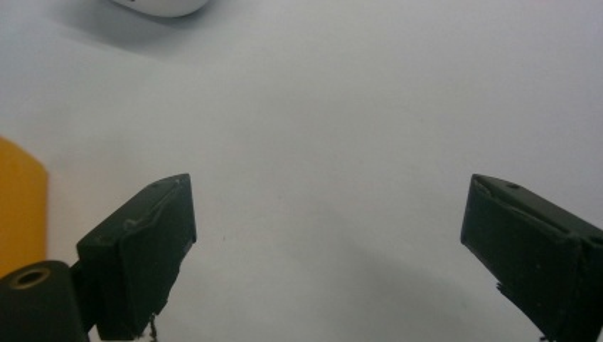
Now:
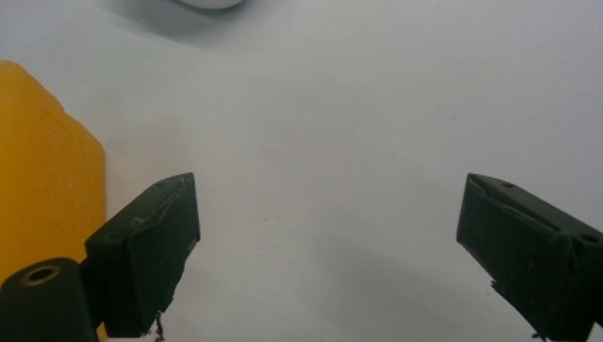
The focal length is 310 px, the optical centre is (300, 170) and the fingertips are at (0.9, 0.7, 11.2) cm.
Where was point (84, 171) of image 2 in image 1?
[18, 193]
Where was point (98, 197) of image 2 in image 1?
[39, 220]
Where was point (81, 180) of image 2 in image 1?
[14, 203]
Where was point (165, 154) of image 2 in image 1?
[118, 171]
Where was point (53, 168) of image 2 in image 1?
out of view
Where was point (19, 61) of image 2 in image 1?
out of view
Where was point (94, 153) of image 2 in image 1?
[33, 174]
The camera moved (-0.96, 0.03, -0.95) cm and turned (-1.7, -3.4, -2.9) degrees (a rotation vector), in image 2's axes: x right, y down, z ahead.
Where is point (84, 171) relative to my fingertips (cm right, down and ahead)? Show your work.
Match in image 1: (18, 193)
Lens distortion: small
With the camera's turn undone = (18, 193) rotated by (1.7, 3.4, 2.9) degrees = (50, 170)
Disparity in x = 50 - 84 = -34 px
Pixels from centre = 50 - 300 = -250 px
Depth = (focal length · move right - pixels from centre · move ahead) / disparity = (310 · (-0.96) - (-250) · (-0.95)) / (-34) = (-297.6 - 237.5) / (-34) = -535.1 / (-34) = 15.7 cm
Right of the camera = (x - centre x) · depth / focal length = (84 - 300) · 15.7 / 310 = -10.9 cm
Down from the camera = (y - centre y) · depth / focal length = (171 - 170) · 15.7 / 310 = 0.1 cm
From the fingertips = (right, down, depth) - fingertips = (-10.9, 0.1, 15.7) - (0.9, 0.7, 11.2) = (-11.8, -0.6, 4.5) cm
Would closing now pinch that exact spot? no
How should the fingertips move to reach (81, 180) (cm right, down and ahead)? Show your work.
Match in image 1: (14, 203)
Lens distortion: small
With the camera's turn undone = (14, 203) rotated by (1.7, 3.4, 2.9) degrees = (46, 179)
Disparity in x = 46 - 81 = -35 px
Pixels from centre = 46 - 300 = -254 px
Depth = (focal length · move right - pixels from centre · move ahead) / disparity = (310 · (-0.96) - (-254) · (-0.95)) / (-35) = (-297.6 - 241.3) / (-35) = -538.9 / (-35) = 15.4 cm
Right of the camera = (x - centre x) · depth / focal length = (81 - 300) · 15.4 / 310 = -10.9 cm
Down from the camera = (y - centre y) · depth / focal length = (180 - 170) · 15.4 / 310 = 0.5 cm
From the fingertips = (right, down, depth) - fingertips = (-10.9, 0.5, 15.4) - (0.9, 0.7, 11.2) = (-11.8, -0.2, 4.2) cm
Would closing now pinch that exact spot? no
